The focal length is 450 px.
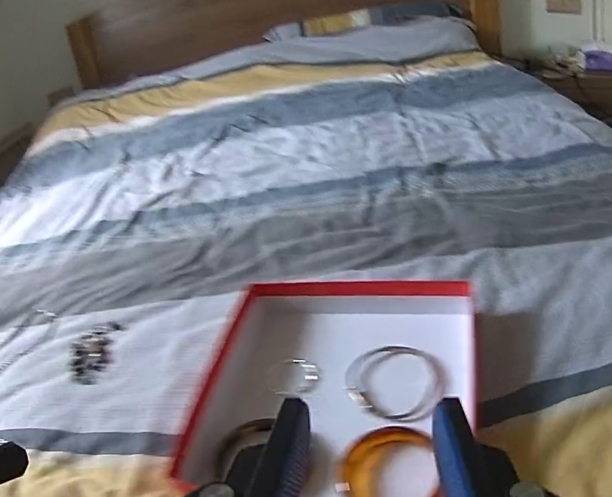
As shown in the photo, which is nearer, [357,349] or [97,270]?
[357,349]

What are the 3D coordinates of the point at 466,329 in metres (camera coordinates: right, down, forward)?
(0.137, 0.069, 0.363)

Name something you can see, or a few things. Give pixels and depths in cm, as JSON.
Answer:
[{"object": "red box", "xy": [214, 386], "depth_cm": 35.2}]

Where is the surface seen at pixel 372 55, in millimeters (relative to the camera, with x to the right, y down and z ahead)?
(208, -660, 1423)

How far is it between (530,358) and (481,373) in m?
0.043

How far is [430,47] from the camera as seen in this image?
1.386 meters

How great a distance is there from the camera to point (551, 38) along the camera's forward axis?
63.89 inches

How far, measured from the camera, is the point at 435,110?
0.911 metres

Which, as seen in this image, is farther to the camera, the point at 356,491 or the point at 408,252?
the point at 408,252

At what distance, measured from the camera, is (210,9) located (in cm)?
166.6

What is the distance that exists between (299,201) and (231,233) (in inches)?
4.30

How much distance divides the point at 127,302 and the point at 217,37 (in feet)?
5.041

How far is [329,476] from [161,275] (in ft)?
1.191

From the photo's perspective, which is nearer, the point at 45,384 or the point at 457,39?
the point at 45,384

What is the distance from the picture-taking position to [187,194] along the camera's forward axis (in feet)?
2.542

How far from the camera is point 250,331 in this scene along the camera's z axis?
414 millimetres

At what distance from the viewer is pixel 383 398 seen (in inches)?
13.06

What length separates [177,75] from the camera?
1.533 m
